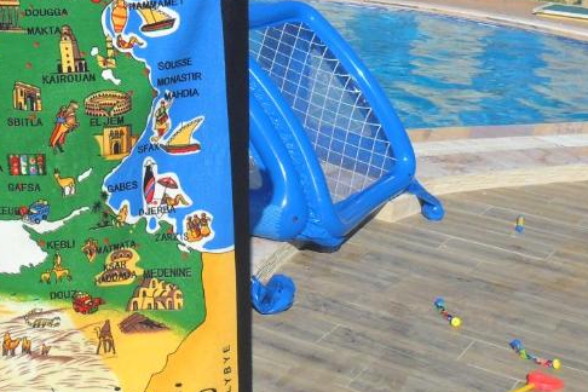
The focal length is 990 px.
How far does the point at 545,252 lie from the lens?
179 inches

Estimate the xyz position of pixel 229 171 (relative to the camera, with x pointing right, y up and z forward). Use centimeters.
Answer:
(-14, 5, 210)

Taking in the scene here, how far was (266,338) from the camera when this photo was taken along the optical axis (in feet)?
10.9

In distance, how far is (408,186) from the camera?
474 cm

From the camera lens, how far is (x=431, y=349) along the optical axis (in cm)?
343

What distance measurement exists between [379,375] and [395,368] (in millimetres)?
84

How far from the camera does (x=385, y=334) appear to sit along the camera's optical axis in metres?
3.49

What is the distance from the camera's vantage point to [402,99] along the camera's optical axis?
1023 cm

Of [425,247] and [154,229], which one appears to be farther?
[425,247]

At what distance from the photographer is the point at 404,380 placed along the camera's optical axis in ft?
10.4

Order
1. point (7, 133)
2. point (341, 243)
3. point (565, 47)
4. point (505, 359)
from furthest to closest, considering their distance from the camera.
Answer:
point (565, 47) → point (341, 243) → point (505, 359) → point (7, 133)

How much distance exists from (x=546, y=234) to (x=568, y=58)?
327 inches

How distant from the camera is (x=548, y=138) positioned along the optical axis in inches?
258

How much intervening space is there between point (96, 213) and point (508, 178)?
12.8 feet

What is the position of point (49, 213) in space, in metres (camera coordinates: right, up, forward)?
(-0.49, -0.04, 1.94)

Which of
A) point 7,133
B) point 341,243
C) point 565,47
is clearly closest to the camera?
point 7,133

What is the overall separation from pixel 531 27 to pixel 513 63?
212 cm

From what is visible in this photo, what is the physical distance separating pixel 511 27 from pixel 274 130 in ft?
36.9

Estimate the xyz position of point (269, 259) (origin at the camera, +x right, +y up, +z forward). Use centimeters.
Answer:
(-10, -24, 385)

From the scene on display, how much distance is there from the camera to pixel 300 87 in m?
4.68

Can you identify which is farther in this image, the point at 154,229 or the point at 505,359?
the point at 505,359

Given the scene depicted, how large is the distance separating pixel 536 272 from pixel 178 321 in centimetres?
250

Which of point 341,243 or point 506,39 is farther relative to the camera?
point 506,39
